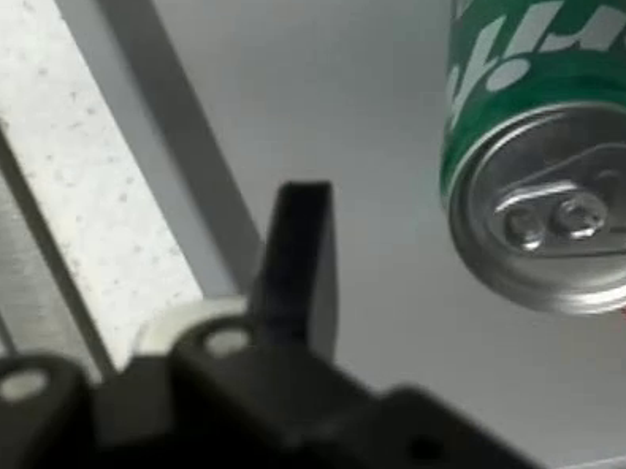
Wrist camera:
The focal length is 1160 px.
Who's closer to the camera, the green can at x=569, y=27 or the spot at x=347, y=385?

spot at x=347, y=385

How far are the green can at x=569, y=27 and the spot at x=347, y=385 from each other? [millimetres]

153

Range to the spot at x=57, y=78? [millimetres]

358

the camera and the spot at x=325, y=393 less than 200 mm apart?

Yes

So how far away from us is the spot at x=34, y=289 in this picture? [millimetres]

406

What distance separates the spot at x=582, y=118 from the camera? [millimetres]

223

